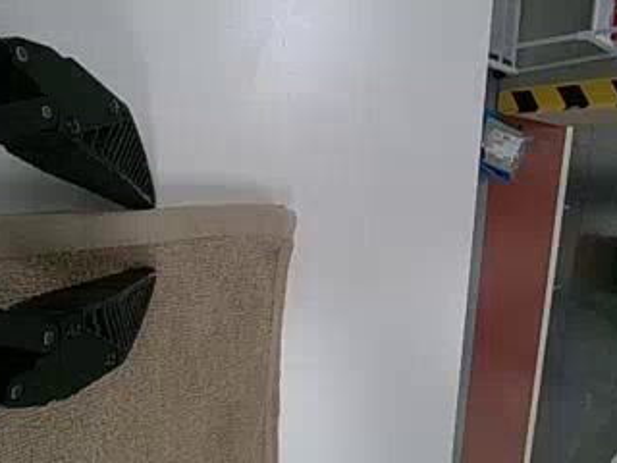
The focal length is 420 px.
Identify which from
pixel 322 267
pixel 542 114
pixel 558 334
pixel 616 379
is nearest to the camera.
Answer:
pixel 322 267

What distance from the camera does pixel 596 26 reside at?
133.2 centimetres

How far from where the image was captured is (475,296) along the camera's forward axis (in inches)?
82.74

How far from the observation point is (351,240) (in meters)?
0.286

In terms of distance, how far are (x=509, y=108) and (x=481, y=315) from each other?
1022 mm

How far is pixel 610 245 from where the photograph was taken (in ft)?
11.267

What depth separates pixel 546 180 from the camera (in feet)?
8.088

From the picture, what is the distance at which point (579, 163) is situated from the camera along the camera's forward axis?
9.054 ft

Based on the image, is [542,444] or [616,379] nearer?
[542,444]

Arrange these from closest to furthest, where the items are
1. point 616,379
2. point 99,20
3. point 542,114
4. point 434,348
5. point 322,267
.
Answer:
point 99,20
point 322,267
point 434,348
point 542,114
point 616,379

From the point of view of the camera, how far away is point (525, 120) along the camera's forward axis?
86.03 inches

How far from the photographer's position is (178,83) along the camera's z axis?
0.199 metres

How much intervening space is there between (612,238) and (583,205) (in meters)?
0.809

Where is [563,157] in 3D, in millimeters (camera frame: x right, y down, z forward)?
(1556, -454, 2579)

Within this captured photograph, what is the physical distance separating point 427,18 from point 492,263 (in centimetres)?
208.3

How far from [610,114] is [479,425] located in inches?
68.08

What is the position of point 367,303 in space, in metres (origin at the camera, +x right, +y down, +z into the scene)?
(0.042, 0.053, 0.305)

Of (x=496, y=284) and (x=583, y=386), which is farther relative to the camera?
(x=583, y=386)

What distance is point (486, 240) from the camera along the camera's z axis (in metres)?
2.099

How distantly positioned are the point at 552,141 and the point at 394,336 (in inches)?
101.03

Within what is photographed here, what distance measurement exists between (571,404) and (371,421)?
3.882 m

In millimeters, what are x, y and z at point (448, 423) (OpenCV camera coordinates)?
(134, 185, 406)

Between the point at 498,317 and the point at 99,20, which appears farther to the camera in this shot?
the point at 498,317
